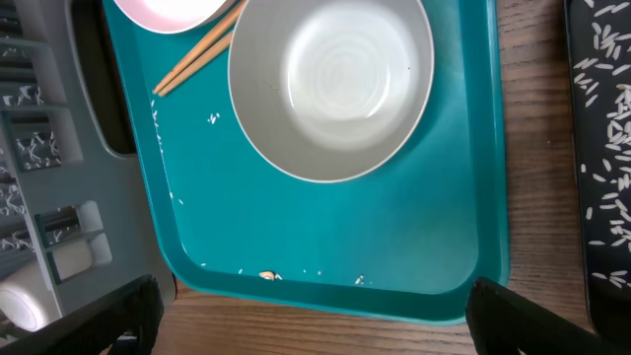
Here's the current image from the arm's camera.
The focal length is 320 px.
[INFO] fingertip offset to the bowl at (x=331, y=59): Right 12 millimeters, up 54 millimeters, forward 153 millimeters.
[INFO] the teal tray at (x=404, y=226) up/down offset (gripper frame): Down 49 millimeters.
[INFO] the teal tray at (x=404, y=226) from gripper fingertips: 136 millimeters.
